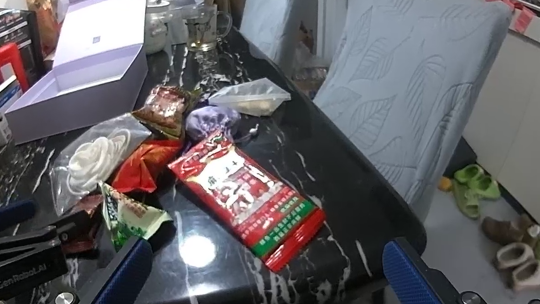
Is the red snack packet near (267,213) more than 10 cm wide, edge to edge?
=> no
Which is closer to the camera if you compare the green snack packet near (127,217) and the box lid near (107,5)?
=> the green snack packet
